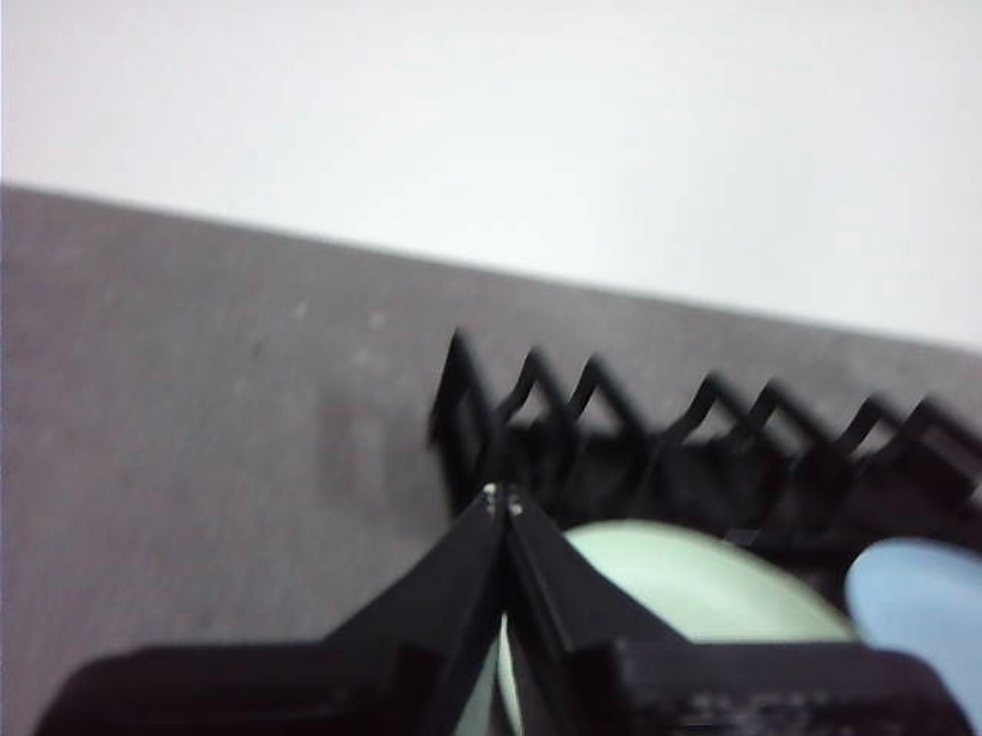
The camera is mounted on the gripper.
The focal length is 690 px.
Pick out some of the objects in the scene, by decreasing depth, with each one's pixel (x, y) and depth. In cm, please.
- black dish rack: [764, 476]; 43.3 cm
- blue plate: [922, 598]; 43.2 cm

